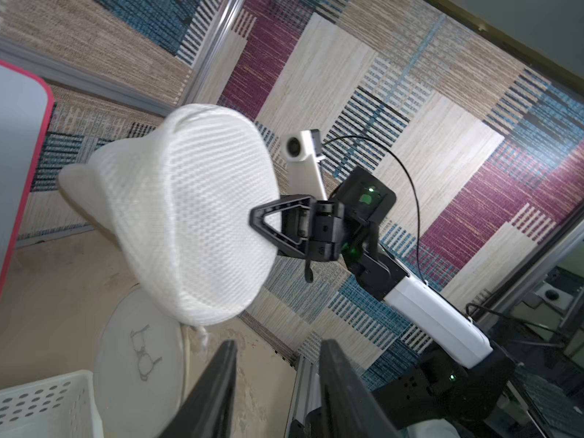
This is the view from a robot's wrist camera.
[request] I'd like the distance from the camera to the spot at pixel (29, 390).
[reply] The spot at pixel (29, 390) sits about 30.8 cm away.
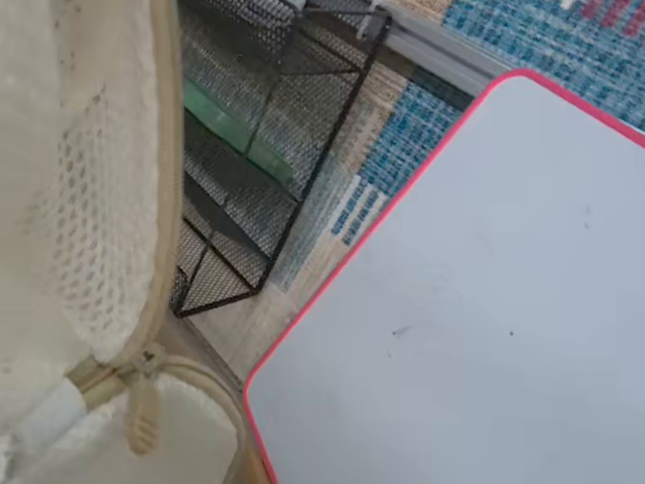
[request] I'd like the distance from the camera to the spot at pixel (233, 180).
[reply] The spot at pixel (233, 180) sits about 73.8 cm away.
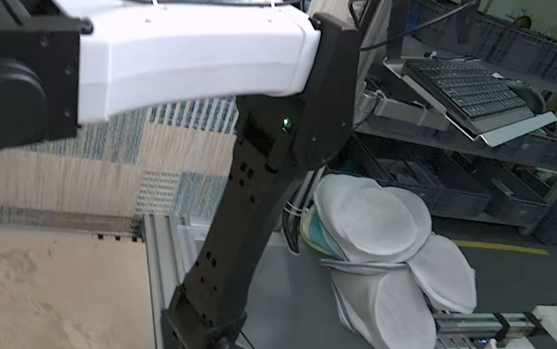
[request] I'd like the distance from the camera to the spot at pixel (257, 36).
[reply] The spot at pixel (257, 36) sits about 29.1 cm away.
